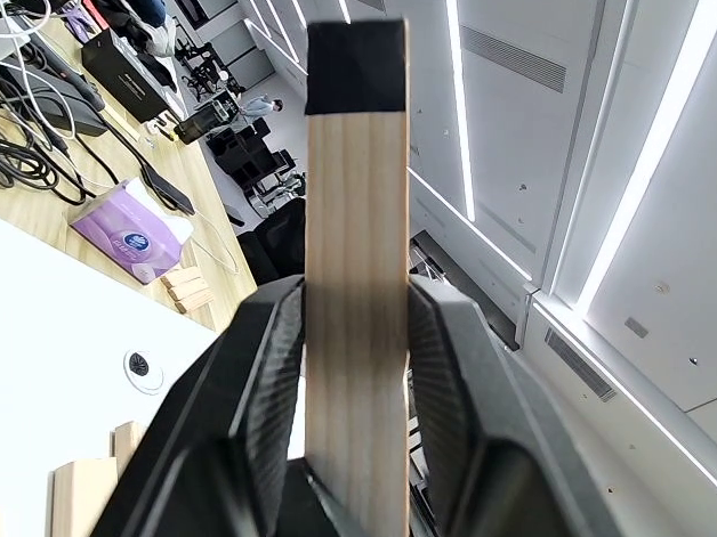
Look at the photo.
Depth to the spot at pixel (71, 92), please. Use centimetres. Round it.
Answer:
Roughly 62 cm from the viewpoint.
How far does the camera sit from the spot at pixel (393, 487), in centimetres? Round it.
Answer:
Its depth is about 9 cm.
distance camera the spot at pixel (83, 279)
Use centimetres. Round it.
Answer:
The depth is 40 cm.
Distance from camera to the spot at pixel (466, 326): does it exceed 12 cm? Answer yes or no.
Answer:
no
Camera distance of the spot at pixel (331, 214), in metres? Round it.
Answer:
Depth: 0.09 m.
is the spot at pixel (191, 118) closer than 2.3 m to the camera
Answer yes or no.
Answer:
yes
